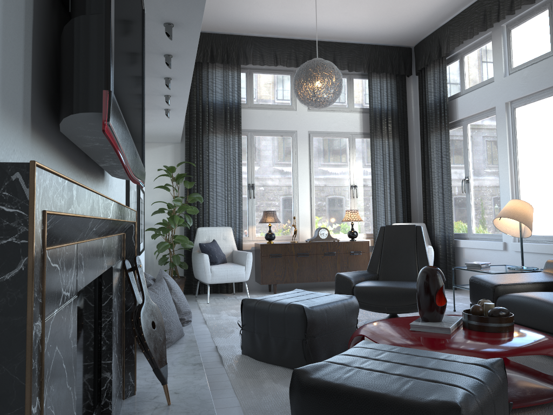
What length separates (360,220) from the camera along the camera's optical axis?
6.04 meters

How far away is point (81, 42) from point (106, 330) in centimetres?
110

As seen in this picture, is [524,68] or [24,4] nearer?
[24,4]

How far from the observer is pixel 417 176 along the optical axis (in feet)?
22.3

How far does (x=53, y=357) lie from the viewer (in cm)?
74

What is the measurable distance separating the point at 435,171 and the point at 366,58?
1790 mm

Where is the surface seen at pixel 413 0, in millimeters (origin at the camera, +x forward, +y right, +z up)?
(5344, 1529, 2098)

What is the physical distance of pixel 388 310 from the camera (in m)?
3.60

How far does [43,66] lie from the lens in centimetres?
82

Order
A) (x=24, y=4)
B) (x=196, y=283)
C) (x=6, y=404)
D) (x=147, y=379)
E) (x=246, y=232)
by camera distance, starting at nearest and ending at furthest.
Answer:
(x=6, y=404) < (x=24, y=4) < (x=147, y=379) < (x=196, y=283) < (x=246, y=232)

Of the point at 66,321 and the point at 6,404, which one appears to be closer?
the point at 6,404

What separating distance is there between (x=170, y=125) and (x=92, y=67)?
171 inches

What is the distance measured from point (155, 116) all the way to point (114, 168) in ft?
10.7

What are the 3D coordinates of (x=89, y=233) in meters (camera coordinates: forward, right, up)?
(0.99, -0.38, -0.09)

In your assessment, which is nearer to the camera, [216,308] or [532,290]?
[532,290]

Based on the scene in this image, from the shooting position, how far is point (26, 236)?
1.50ft

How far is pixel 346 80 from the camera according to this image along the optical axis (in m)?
6.65

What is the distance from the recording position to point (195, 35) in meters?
2.63

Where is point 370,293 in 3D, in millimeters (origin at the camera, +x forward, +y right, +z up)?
(3653, 715, -800)

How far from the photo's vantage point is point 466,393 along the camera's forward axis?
1.35 metres

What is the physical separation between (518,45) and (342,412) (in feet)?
15.6

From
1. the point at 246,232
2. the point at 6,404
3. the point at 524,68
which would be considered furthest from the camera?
the point at 246,232

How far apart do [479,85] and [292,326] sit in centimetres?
409
